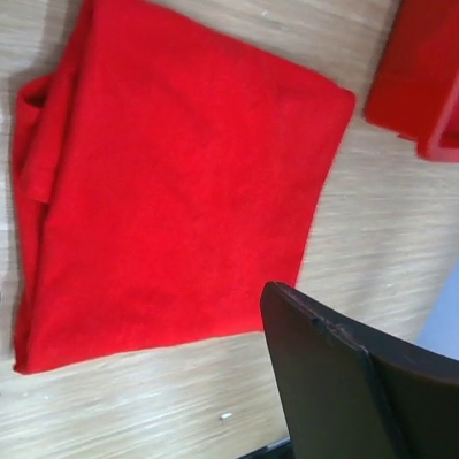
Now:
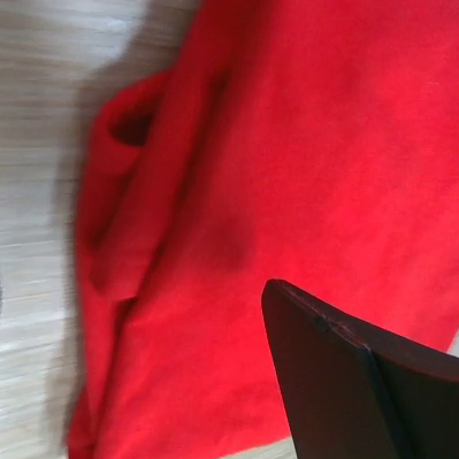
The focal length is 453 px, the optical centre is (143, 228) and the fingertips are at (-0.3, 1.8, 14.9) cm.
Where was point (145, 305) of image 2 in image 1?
[54, 210]
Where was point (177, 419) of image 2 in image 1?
[87, 308]
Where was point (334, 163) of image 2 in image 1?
[154, 126]
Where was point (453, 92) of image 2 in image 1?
[221, 89]
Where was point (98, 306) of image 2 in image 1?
[26, 212]
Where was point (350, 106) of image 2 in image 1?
[151, 91]
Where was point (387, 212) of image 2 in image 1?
[204, 163]
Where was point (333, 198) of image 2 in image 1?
[160, 149]
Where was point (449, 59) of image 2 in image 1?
[211, 69]
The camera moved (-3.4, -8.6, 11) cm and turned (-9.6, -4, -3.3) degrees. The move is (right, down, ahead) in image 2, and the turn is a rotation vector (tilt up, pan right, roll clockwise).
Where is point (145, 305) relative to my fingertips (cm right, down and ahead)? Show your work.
Match in image 1: (54, 210)
Lens distortion: small
With the camera's turn undone = (54, 210) rotated by (9.6, 4, 3.3) degrees = (88, 129)
Shift in y = 129 - 305 = -176 px
Pixels from centre = 129 - 228 = -99 px
Depth = (focal length × move down - pixels from centre × move ahead) / shift = (453 × (-8.6) - (-99) × 11) / (-176) = (-3895.8 - (-1089)) / (-176) = -2806.8 / (-176) = 15.9 cm
Right of the camera = (x - centre x) × depth / focal length = (145 - 143) × 15.9 / 453 = 0.1 cm
Down from the camera = (y - centre y) × depth / focal length = (305 - 228) × 15.9 / 453 = 2.7 cm
Offset = (right, down, depth) - fingertips = (0.1, 2.7, 15.9) - (-0.3, 1.8, 14.9) = (0.4, 0.9, 1.0) cm
Between the fingers? maybe
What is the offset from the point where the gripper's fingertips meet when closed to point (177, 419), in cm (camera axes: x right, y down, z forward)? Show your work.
Match in image 1: (87, 308)
Lens distortion: small
With the camera's turn undone = (87, 308) rotated by (9.6, 4, 3.3) degrees = (117, 229)
Shift in y = 229 - 419 = -190 px
Pixels from centre = 229 - 228 = 1 px
Depth = (focal length × move down - pixels from centre × move ahead) / shift = (453 × (-8.6) - 1 × 11) / (-190) = (-3895.8 - 11) / (-190) = -3906.8 / (-190) = 20.6 cm
Right of the camera = (x - centre x) × depth / focal length = (177 - 143) × 20.6 / 453 = 1.5 cm
Down from the camera = (y - centre y) × depth / focal length = (419 - 228) × 20.6 / 453 = 8.7 cm
Offset = (right, down, depth) - fingertips = (1.5, 8.7, 20.6) - (-0.3, 1.8, 14.9) = (1.8, 6.9, 5.7) cm
Between the fingers? no
